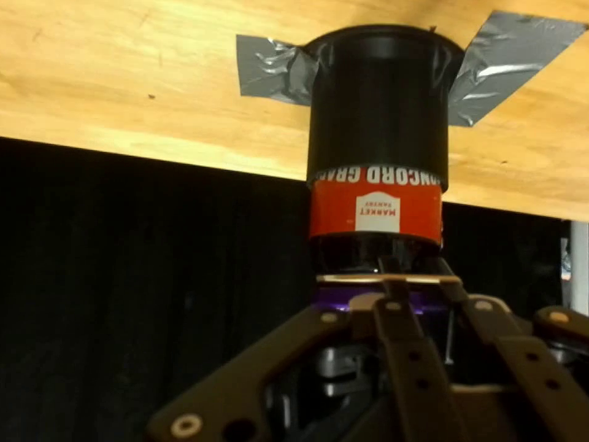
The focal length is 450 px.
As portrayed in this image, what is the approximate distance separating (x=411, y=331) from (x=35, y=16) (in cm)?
24.4

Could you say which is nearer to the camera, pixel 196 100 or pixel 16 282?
pixel 196 100

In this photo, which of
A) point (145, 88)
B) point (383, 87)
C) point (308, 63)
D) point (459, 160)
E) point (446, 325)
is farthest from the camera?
point (459, 160)

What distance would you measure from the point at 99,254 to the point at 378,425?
59.8 cm

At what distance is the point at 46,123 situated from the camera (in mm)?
383

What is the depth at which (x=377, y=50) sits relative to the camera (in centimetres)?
22.4

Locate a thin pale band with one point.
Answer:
[354,279]

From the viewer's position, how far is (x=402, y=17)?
0.213 meters

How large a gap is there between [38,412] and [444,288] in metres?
0.598

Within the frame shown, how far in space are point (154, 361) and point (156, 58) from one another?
1.514 ft

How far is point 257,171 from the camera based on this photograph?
0.467 m

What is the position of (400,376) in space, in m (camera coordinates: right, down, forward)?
(0.021, 0.031, 0.088)

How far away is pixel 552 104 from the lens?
0.947 ft

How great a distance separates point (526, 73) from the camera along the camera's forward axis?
0.253 meters

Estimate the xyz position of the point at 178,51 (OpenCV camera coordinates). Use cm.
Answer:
(-6.4, -9.6, 26.0)

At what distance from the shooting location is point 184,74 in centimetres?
28.6

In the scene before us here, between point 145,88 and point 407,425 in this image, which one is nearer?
point 407,425

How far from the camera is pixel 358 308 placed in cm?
13.1
